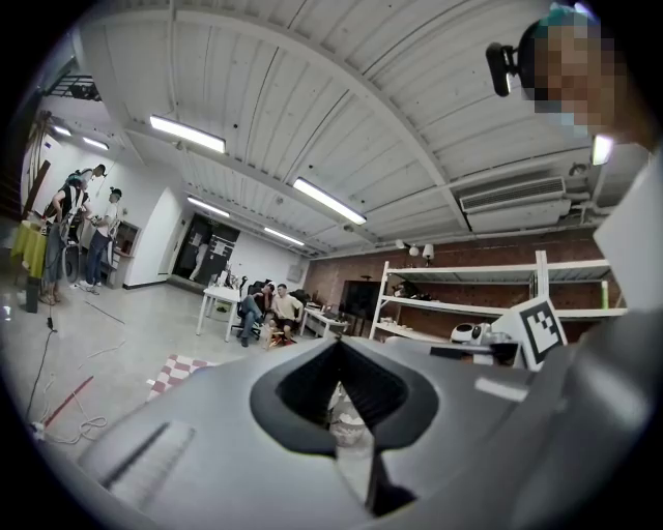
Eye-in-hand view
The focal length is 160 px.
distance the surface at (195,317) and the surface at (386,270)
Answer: 3.77 metres
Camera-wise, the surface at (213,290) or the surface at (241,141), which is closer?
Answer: the surface at (241,141)
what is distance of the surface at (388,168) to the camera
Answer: 1.72 metres
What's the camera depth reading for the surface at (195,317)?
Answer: 2.44 metres
